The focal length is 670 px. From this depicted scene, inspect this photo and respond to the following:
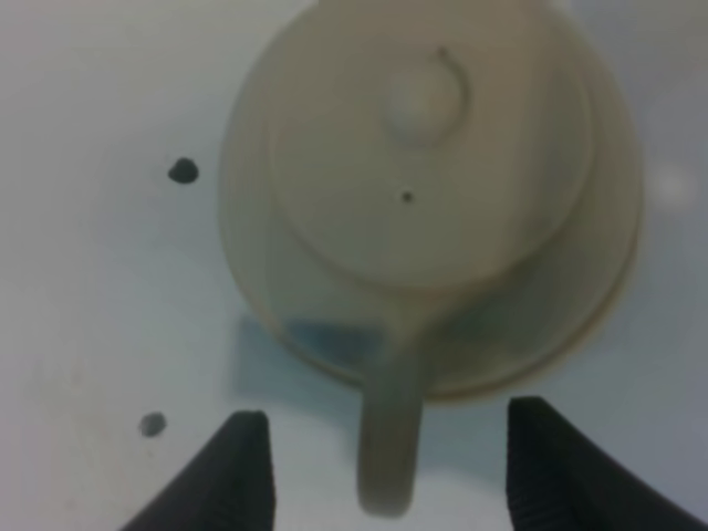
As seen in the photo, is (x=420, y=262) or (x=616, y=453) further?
(x=616, y=453)

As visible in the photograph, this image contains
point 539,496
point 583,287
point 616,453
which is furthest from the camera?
point 616,453

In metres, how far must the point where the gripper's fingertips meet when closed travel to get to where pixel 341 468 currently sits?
0.070

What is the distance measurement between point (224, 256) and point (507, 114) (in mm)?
101

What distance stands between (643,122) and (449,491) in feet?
0.380

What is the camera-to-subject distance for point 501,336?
137 millimetres

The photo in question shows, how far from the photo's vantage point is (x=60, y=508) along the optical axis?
7.47 inches

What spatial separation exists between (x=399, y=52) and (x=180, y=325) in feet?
0.345

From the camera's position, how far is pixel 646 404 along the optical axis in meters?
0.182

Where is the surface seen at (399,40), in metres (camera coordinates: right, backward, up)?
(0.008, -0.128, 0.043)

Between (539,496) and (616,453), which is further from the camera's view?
(616,453)

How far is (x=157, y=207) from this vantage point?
19.8cm

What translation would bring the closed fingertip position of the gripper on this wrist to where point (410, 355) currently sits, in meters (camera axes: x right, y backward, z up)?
(0.008, -0.016, 0.012)

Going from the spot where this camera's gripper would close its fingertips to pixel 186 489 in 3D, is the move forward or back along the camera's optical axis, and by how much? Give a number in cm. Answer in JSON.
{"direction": "back", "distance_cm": 3.0}

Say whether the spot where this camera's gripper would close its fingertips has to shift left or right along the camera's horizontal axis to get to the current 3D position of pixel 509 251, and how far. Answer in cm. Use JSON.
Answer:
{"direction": "right", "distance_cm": 2.5}

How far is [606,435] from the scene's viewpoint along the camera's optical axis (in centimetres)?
18.2

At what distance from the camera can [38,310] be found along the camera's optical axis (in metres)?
0.197

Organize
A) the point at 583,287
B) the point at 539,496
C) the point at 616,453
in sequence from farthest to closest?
the point at 616,453, the point at 583,287, the point at 539,496

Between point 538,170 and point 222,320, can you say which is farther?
point 222,320

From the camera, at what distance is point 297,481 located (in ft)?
0.610

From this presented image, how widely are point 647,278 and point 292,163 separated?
0.111 m

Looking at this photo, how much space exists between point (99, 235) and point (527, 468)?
0.468 ft

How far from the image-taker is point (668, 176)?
189 millimetres

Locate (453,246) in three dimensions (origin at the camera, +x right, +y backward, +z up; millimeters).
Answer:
(17, -118, 4)

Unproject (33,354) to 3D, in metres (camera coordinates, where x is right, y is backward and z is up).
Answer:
(-0.093, -0.195, -0.025)

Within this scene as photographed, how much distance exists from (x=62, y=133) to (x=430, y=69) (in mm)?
129

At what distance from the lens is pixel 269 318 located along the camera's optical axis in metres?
0.150
